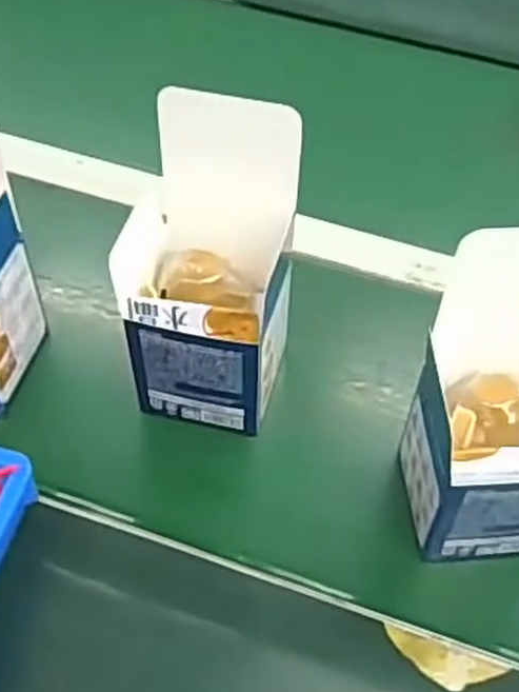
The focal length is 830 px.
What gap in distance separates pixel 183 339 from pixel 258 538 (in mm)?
168

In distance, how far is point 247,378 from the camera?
49.3cm

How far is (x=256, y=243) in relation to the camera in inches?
19.51

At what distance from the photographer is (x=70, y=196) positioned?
0.709 meters

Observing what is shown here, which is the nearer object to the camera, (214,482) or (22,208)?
(214,482)

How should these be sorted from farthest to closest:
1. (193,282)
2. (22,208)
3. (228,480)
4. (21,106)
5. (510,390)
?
1. (21,106)
2. (22,208)
3. (228,480)
4. (193,282)
5. (510,390)

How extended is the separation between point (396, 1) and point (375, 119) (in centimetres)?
19.3

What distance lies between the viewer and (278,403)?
0.578 metres

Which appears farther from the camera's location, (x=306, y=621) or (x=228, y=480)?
(x=228, y=480)

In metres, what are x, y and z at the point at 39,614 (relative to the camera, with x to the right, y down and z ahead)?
(-0.126, 0.154, 0.460)

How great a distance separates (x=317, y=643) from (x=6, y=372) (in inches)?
10.32

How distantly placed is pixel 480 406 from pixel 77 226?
1.325 ft

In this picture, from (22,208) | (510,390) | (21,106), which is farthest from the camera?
(21,106)

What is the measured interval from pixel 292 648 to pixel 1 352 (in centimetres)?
25.6

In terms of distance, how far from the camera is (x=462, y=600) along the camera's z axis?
0.505 metres

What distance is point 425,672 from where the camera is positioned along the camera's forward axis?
1.428 feet

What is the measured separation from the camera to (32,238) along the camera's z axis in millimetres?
706

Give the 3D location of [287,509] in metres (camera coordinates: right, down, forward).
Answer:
(0.020, 0.114, 0.567)

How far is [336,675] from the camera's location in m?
0.438

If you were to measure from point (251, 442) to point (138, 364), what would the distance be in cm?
11.0

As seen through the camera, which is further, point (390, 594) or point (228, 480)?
point (228, 480)

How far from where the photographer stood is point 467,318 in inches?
18.92

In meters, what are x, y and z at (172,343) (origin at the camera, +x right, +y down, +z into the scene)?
(-0.051, 0.000, 0.487)
